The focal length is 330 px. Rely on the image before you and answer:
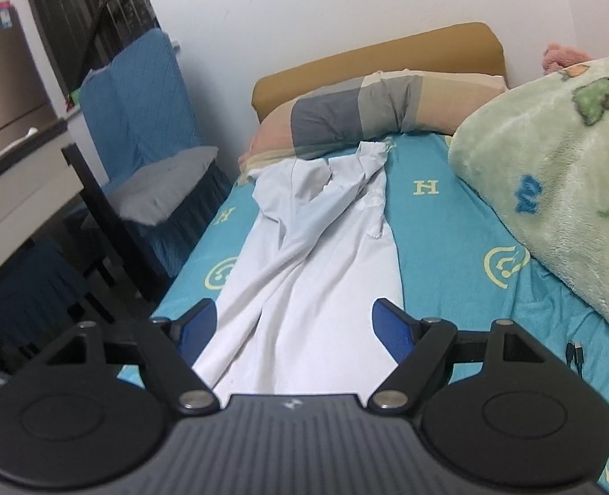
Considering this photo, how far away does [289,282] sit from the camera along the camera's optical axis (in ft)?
1.260

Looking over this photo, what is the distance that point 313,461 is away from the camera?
0.143ft

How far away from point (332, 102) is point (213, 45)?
2.216 feet

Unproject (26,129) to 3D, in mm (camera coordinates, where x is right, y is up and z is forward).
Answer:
(-1493, 604, 1227)

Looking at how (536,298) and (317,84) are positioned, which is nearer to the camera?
(536,298)

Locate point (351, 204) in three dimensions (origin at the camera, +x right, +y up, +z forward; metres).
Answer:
(0.070, 0.064, 0.488)

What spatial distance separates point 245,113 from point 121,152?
0.635 m

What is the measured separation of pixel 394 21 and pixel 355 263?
905 millimetres

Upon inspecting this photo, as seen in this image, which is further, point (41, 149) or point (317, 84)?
point (317, 84)

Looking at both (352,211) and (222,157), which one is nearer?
(352,211)

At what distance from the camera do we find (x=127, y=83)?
1039 millimetres

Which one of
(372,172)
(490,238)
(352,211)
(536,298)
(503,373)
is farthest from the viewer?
(372,172)

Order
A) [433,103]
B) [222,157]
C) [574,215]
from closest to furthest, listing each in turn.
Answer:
[574,215], [433,103], [222,157]

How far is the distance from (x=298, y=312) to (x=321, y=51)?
3.190ft

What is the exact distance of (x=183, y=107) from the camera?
1008mm

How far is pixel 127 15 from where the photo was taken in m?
1.096

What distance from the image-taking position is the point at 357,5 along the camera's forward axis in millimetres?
858

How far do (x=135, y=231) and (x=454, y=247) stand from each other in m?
0.843

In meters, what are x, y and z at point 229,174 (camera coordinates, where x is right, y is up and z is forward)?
(-0.324, 0.313, 1.379)

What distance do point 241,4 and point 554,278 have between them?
1.204 meters

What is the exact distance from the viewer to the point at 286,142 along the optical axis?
0.727m

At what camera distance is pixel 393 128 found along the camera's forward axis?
68.6 cm

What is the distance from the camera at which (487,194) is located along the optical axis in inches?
15.63
